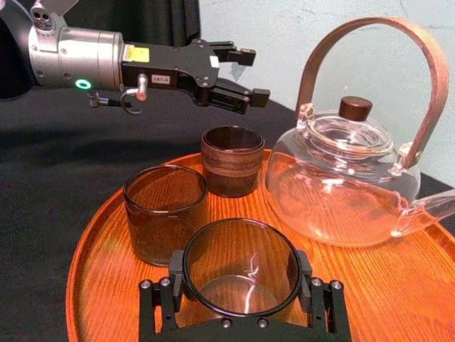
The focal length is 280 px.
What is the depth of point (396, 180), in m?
0.23
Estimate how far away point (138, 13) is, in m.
0.86
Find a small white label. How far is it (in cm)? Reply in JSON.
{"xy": [158, 80], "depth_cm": 29.2}
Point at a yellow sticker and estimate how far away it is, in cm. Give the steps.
Location: (138, 53)
Endpoints: (124, 52), (149, 55)
Size in the image = √((149 − 124)² + (55 − 52)²) = 25 px
True size ≈ 2.5 cm
Depth = focal length × true size ÷ size in the image = 280 × 2.5 ÷ 25 = 28.0 cm
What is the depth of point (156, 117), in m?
0.54
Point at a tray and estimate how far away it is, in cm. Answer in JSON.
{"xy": [398, 286], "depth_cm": 22.9}
